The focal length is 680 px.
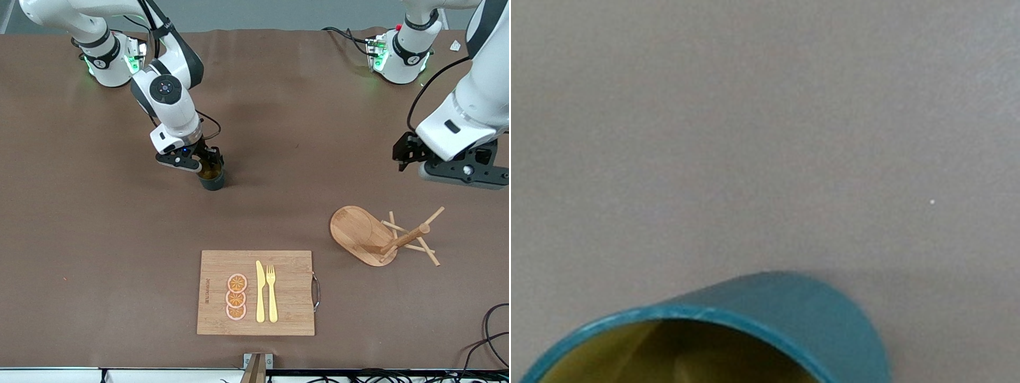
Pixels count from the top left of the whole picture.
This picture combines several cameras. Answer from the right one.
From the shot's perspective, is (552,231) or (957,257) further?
(552,231)

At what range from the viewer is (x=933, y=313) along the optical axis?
21.7 centimetres

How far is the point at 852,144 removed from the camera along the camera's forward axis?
22.6 cm

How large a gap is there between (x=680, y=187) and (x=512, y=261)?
0.066 metres

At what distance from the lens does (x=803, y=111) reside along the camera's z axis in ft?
0.754

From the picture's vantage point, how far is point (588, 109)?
0.807ft

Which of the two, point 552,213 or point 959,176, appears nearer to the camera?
point 959,176

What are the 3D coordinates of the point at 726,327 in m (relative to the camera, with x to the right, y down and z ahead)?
(-0.012, 0.043, 0.218)

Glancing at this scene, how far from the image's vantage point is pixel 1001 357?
211 mm

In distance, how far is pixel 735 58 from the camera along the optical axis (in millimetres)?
235

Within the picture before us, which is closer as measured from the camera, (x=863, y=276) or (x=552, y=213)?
(x=863, y=276)

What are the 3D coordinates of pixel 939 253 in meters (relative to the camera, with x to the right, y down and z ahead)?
(0.057, 0.020, 0.218)

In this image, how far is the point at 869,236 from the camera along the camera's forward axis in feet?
0.732

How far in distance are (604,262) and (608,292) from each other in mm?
10

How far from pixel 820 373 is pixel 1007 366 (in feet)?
0.354

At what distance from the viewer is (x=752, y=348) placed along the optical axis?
217mm

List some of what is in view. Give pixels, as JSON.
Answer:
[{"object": "cup", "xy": [803, 320]}]
